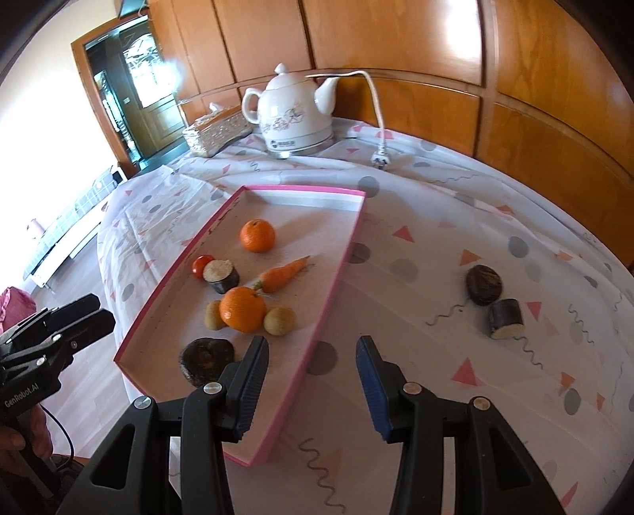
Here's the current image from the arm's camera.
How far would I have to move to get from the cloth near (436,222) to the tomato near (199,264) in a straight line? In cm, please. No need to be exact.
About 29 centimetres
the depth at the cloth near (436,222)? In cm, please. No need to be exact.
About 28 centimetres
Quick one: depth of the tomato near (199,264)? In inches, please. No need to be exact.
About 10 inches
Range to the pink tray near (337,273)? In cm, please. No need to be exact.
About 21 centimetres
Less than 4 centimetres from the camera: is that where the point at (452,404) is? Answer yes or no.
No
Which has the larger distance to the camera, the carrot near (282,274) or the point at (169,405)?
The carrot near (282,274)
